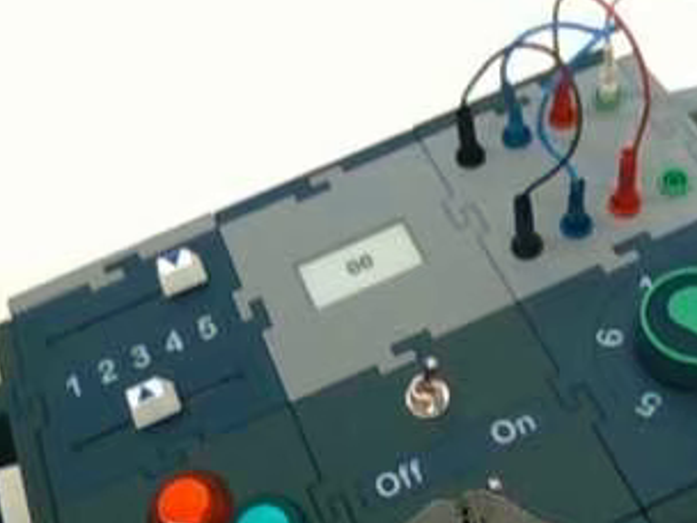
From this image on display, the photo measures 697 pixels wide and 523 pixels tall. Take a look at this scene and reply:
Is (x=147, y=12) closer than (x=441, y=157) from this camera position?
No

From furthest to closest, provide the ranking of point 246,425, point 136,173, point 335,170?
point 136,173 → point 335,170 → point 246,425

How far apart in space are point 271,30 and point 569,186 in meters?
0.297

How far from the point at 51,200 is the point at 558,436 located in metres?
0.368

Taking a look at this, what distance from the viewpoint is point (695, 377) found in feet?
1.122

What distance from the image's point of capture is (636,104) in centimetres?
44.2

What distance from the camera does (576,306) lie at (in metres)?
0.385

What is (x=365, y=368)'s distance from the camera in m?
0.390

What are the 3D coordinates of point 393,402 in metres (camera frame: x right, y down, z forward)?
(0.018, 0.055, 0.377)

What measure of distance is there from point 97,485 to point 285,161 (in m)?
0.255

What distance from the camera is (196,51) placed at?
656mm

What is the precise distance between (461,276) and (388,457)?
86mm

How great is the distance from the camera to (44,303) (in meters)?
0.440

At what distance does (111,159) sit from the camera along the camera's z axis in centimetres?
61.1

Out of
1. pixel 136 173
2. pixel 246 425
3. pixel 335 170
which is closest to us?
pixel 246 425

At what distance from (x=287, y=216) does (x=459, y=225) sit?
79 millimetres

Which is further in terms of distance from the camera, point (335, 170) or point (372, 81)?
point (372, 81)

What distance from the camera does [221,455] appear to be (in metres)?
0.379

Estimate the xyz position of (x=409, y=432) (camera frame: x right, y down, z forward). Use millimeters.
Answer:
(24, 65, 367)

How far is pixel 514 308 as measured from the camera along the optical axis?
39.1 cm

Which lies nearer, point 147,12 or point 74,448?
point 74,448

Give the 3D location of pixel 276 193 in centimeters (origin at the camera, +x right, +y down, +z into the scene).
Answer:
(-3.2, -3.0, 45.4)

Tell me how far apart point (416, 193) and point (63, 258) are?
237 millimetres
